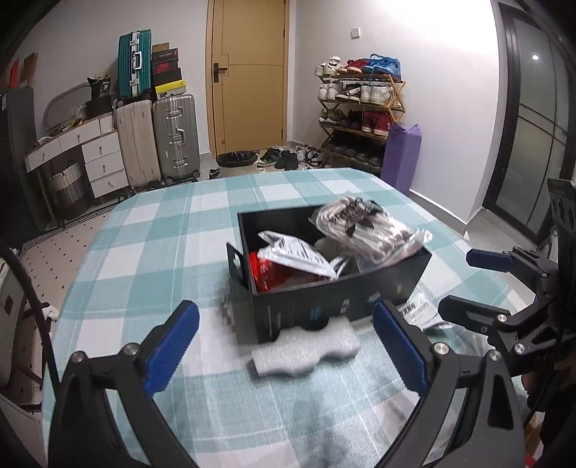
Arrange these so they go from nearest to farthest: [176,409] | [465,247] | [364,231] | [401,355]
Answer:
[401,355], [176,409], [364,231], [465,247]

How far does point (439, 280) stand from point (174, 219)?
0.445 m

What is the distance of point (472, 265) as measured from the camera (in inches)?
6.90

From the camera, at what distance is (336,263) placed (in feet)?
0.691

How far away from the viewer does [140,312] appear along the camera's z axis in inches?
8.05

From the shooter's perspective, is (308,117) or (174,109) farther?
(308,117)

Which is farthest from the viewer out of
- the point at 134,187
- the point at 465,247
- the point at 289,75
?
the point at 289,75

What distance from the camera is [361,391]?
0.151 m

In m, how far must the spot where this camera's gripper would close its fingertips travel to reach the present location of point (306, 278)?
0.077

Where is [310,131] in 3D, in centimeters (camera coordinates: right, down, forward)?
(25.9, -118.7, 222.0)

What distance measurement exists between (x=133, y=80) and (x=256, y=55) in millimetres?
1344

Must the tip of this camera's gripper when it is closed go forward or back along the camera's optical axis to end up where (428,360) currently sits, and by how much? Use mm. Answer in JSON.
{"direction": "back", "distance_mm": 71}

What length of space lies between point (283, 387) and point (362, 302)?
105 millimetres

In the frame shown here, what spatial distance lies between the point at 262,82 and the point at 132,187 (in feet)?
5.663

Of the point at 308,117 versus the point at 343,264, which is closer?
the point at 343,264

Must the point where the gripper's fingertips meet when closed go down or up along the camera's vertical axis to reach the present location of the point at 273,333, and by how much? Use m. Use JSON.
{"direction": "down", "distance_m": 0.049}

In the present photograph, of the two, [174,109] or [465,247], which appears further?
[174,109]

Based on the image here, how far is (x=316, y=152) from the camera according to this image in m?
1.924

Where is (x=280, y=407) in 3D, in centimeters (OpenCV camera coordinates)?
(-0.5, 13.7, 14.1)

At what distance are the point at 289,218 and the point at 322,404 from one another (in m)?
0.198

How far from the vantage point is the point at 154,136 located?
4.600 ft

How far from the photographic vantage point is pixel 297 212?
25.6cm

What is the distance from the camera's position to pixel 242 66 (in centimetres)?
177.2

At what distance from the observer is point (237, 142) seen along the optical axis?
227.9 cm

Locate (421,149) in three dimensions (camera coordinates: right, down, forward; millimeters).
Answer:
(931, -616, 1231)

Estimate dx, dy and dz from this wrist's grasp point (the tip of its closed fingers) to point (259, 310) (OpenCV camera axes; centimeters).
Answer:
(-2.0, 1.9, 2.8)

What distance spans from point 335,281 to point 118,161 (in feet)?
6.249
